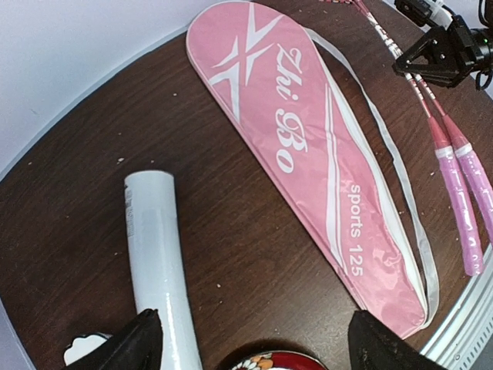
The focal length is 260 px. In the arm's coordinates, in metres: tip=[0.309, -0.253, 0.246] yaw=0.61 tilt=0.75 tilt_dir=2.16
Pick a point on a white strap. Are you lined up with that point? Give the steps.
White strap: at (424, 244)
Spot straight below the gripper: (252, 293)
Error right in the image ≈ 0.261 m
Error up in the image ≈ 0.053 m
Image right, in the arm's axes = (cos(yaw), sin(yaw)) = (cos(0.61), sin(0.61)) = (0.820, 0.573)
Image up, in the arm's axes = (-sin(yaw), cos(yaw)) = (-0.573, 0.820)
Move = error right × image right + error up × image up = 0.261 × (0.820, 0.573) + 0.053 × (-0.573, 0.820) = (0.184, 0.193) m
Target = tip + move = (0.309, -0.253) + (0.184, 0.193) = (0.493, -0.060) m
Distance to move = √(0.184² + 0.193²) = 0.267 m
Lined up (within 0.02 m)? 0.267 ≥ 0.02, so no
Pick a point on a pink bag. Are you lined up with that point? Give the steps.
Pink bag: at (257, 61)
Spot straight below the gripper: (252, 293)
Error right in the image ≈ 0.007 m
Error up in the image ≈ 0.376 m
Image right, in the arm's axes = (cos(yaw), sin(yaw)) = (cos(0.61), sin(0.61)) = (0.820, 0.573)
Image up, in the arm's axes = (-sin(yaw), cos(yaw)) = (-0.573, 0.820)
Move = error right × image right + error up × image up = 0.007 × (0.820, 0.573) + 0.376 × (-0.573, 0.820) = (-0.210, 0.312) m
Target = tip + move = (0.309, -0.253) + (-0.210, 0.312) = (0.099, 0.059) m
Distance to move = √((-0.210)² + 0.312²) = 0.376 m
Lined up (within 0.02 m)? 0.376 ≥ 0.02, so no
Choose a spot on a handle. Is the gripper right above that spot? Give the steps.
Handle: at (449, 165)
Spot straight below the gripper: (252, 293)
Error right in the image ≈ 0.240 m
Error up in the image ≈ 0.136 m
Image right, in the arm's axes = (cos(yaw), sin(yaw)) = (cos(0.61), sin(0.61)) = (0.820, 0.573)
Image up, in the arm's axes = (-sin(yaw), cos(yaw)) = (-0.573, 0.820)
Move = error right × image right + error up × image up = 0.240 × (0.820, 0.573) + 0.136 × (-0.573, 0.820) = (0.119, 0.249) m
Target = tip + move = (0.309, -0.253) + (0.119, 0.249) = (0.428, -0.004) m
Distance to move = √(0.119² + 0.249²) = 0.276 m
Lined up (within 0.02 m)? 0.276 ≥ 0.02, so no
